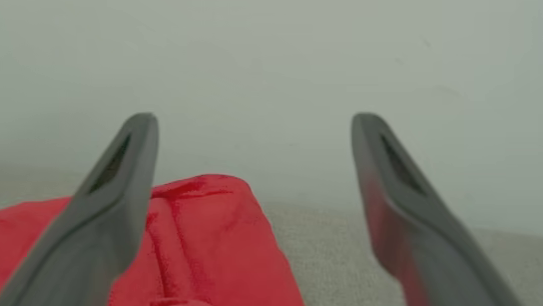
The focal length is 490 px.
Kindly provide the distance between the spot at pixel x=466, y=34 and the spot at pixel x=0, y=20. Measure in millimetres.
About 564 millimetres.

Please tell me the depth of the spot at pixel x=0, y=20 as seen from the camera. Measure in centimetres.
About 58.5 centimetres.

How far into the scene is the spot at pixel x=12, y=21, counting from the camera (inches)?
About 23.0 inches.

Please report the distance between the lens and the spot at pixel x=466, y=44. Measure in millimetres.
About 537 millimetres.

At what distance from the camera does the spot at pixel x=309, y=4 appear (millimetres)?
About 536 millimetres.

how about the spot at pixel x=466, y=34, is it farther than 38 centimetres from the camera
Yes.

